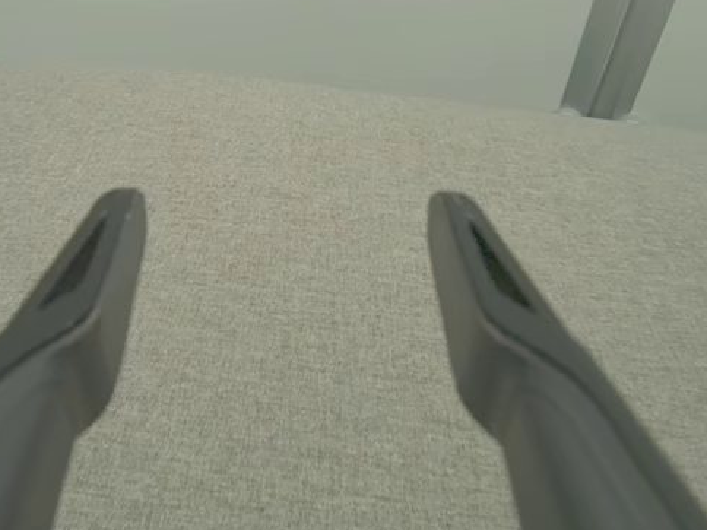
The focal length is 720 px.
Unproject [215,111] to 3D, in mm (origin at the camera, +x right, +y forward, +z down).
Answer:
(-77, 391, -87)

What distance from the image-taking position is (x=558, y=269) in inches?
12.21

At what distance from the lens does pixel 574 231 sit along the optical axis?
333 mm

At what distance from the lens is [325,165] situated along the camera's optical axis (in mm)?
352

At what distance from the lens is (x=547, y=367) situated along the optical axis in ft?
0.26

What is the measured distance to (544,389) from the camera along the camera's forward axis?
0.255 ft

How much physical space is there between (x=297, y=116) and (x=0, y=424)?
34.7 cm

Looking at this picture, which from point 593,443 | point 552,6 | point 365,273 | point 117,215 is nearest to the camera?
point 593,443

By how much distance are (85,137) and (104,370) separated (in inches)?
11.78

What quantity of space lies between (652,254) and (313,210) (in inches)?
5.82

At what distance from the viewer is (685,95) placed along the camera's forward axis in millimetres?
757

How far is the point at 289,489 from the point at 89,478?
59 mm

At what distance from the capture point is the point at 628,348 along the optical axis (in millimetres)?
279

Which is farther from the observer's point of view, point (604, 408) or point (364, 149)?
point (364, 149)

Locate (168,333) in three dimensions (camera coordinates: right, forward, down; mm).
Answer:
(-66, 254, 24)

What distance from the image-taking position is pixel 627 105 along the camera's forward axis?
0.76 m

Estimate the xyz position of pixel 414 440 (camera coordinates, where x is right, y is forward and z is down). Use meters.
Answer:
(0.019, 0.236, 0.054)

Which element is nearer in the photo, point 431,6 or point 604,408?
point 604,408

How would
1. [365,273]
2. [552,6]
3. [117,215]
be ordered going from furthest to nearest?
[552,6], [365,273], [117,215]

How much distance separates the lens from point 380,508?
8.55 inches

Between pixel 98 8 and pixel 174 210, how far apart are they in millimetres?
502

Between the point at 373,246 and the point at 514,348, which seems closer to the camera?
the point at 514,348

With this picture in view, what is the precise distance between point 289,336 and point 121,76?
0.835ft
